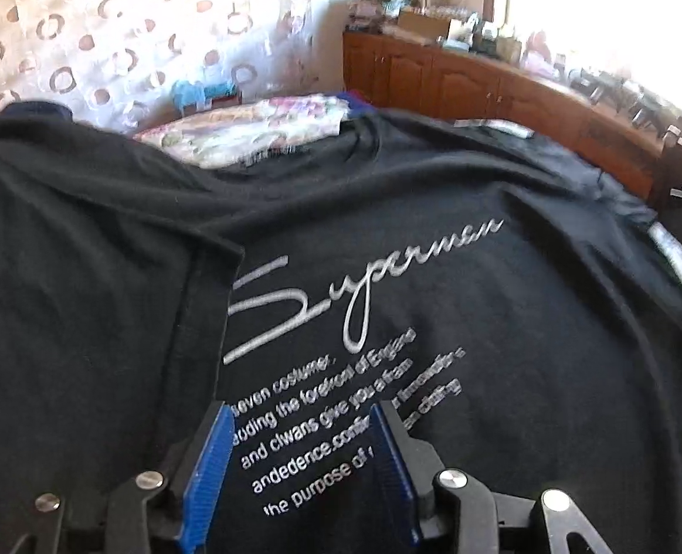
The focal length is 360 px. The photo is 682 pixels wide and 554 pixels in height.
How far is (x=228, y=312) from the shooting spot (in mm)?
155

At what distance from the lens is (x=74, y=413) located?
9.1cm

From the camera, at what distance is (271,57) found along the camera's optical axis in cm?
170.2

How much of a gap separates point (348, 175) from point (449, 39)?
5.288 ft

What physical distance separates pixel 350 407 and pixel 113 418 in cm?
8.9

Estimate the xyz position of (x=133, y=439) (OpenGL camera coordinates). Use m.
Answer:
(-0.072, -0.056, -0.101)

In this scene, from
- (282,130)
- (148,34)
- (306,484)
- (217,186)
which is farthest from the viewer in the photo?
(148,34)

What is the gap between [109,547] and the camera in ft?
0.130

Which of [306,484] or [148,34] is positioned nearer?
[306,484]

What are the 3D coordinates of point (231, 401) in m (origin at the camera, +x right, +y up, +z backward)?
(-0.041, -0.047, -0.127)

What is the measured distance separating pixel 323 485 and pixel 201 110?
180.9 centimetres

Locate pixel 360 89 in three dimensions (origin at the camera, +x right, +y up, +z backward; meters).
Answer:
(0.138, 1.127, -1.954)

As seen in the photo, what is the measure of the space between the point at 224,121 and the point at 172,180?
1061 mm

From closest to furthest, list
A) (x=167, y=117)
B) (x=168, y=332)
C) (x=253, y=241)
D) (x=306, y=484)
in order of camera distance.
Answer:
1. (x=306, y=484)
2. (x=168, y=332)
3. (x=253, y=241)
4. (x=167, y=117)

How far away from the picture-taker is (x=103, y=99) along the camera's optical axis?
136.0 centimetres

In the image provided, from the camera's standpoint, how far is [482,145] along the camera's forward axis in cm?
31.0

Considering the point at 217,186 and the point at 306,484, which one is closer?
the point at 306,484

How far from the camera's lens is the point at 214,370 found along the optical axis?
0.437 feet

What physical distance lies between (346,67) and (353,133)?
6.692 ft

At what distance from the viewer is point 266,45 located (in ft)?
5.395

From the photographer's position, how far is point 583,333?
162mm

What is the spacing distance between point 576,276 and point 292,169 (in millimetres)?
207

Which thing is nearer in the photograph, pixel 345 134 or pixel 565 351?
pixel 565 351
